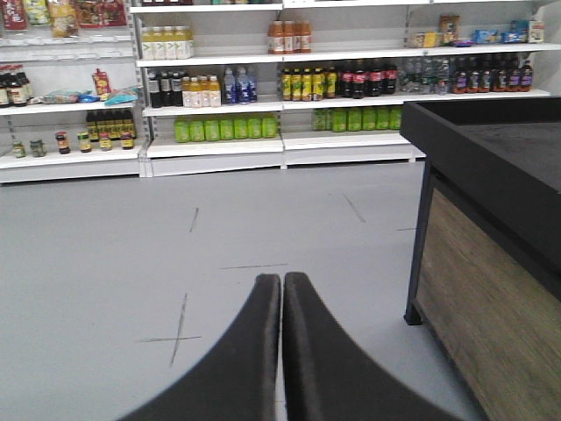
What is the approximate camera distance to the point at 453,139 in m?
0.97

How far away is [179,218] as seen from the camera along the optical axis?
2266 millimetres

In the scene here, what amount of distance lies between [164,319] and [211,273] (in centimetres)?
30.9

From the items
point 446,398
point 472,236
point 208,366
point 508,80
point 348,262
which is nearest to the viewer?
point 208,366

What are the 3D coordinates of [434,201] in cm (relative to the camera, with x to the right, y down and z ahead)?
(44.7, 1.1, 124.2)

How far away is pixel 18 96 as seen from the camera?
8.716ft

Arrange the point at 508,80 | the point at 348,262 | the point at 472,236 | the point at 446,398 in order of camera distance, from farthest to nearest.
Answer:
the point at 508,80, the point at 348,262, the point at 446,398, the point at 472,236

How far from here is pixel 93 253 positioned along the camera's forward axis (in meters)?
1.96

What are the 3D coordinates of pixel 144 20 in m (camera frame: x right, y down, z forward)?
(-0.858, -1.139, 2.812)

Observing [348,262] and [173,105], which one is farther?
[173,105]

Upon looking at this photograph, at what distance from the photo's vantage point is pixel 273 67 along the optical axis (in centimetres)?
303.1

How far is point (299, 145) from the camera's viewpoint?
2871mm

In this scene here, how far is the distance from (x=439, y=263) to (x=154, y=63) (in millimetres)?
2085

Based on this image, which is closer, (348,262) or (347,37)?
(348,262)

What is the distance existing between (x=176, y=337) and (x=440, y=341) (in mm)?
828

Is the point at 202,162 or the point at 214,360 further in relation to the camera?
the point at 202,162

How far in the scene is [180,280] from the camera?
1.75 meters

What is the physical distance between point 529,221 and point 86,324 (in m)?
1.40

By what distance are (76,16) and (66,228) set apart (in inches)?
55.55

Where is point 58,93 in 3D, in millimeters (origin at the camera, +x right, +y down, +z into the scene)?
(-1377, -655, 2752)

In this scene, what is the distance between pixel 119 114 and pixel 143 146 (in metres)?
0.29

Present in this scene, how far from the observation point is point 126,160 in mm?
2773

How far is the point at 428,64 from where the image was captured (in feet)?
9.56
